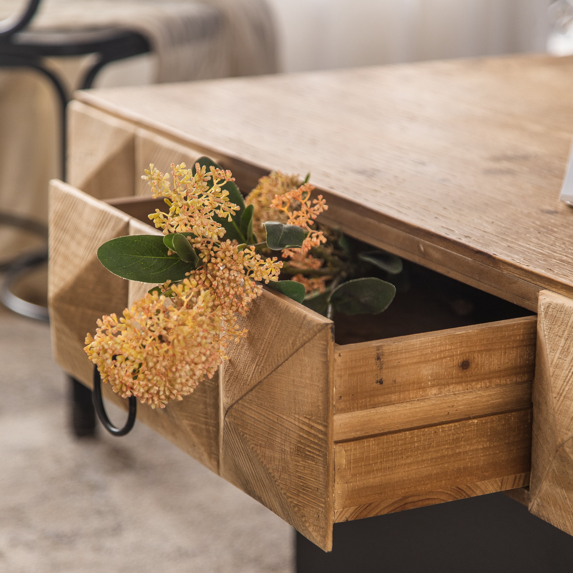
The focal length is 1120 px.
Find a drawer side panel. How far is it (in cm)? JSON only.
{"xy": [434, 364], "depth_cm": 81.2}
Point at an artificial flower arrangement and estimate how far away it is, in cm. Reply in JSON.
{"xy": [222, 276], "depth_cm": 80.0}
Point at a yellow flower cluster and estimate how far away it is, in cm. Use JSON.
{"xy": [186, 306], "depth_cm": 80.1}
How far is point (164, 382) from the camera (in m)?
0.77
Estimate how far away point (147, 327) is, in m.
0.76
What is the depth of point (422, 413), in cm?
82.1
